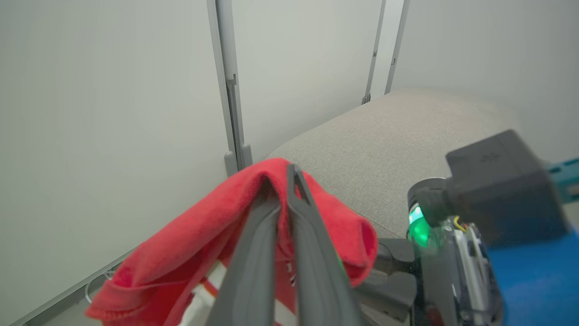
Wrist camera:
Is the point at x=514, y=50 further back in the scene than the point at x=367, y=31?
No

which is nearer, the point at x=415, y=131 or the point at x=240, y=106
The point at x=415, y=131

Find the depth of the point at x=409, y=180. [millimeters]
Around 449 mm

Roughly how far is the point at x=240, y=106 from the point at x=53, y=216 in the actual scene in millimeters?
Around 567 mm

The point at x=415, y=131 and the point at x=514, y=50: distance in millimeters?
Around 812 mm

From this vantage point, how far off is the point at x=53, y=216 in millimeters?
Around 472 mm

